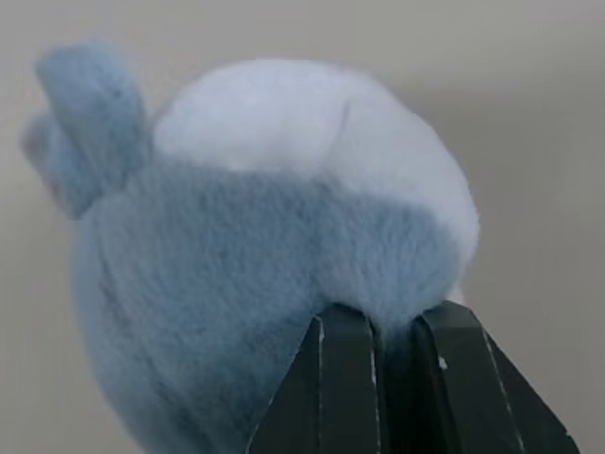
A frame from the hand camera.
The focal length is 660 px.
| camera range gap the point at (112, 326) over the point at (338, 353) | 1.0 in |
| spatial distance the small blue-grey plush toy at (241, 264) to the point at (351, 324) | 0.8 in |
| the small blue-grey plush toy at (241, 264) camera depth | 3.6 in |
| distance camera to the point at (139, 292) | 3.8 in |
